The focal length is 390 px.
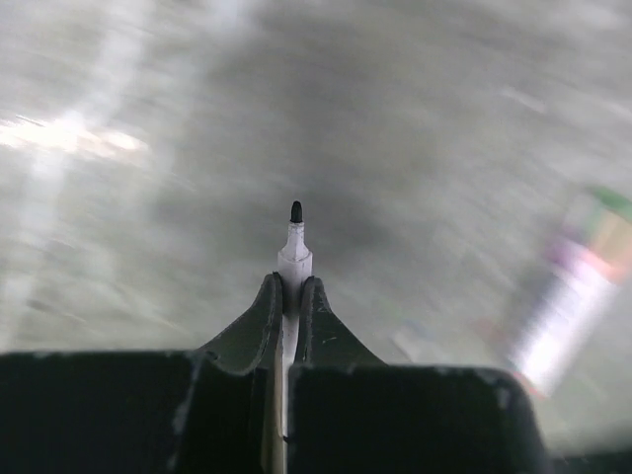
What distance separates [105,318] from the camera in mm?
166

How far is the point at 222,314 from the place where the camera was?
179 millimetres

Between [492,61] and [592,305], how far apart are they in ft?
0.600

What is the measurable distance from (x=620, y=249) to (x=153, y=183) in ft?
0.841

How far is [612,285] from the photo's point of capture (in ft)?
0.791

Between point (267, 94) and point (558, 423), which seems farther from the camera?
point (558, 423)

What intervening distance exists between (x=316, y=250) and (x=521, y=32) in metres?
0.120

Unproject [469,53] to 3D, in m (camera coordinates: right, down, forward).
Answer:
(0.060, -0.072, 0.149)

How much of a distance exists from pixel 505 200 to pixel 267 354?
0.157m

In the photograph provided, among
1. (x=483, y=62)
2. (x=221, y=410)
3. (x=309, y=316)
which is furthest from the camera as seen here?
(x=483, y=62)

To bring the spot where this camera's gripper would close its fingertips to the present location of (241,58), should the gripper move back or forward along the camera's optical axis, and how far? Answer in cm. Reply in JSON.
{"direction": "back", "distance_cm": 1.9}

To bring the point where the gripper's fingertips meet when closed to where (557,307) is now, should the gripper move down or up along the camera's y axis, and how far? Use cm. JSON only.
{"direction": "down", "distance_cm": 2.4}

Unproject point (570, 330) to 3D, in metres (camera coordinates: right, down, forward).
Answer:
(0.169, 0.060, 0.253)

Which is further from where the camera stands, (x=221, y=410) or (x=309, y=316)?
(x=309, y=316)

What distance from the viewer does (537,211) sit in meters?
0.196

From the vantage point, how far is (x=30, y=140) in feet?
0.416

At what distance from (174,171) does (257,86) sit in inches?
1.71

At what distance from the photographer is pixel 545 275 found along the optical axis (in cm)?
21.9

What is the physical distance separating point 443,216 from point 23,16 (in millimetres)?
172

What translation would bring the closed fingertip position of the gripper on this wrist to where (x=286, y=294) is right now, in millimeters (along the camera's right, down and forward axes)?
(-3, -1, -31)

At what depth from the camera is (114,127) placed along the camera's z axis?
131 mm

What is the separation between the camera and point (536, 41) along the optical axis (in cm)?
15.3

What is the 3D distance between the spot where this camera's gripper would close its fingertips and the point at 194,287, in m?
0.051

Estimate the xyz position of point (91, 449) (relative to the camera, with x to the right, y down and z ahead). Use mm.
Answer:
(-17, 16, 29)

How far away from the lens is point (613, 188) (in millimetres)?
201

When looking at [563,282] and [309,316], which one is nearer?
[309,316]

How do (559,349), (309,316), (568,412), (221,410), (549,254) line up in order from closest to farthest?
(221,410)
(309,316)
(549,254)
(559,349)
(568,412)
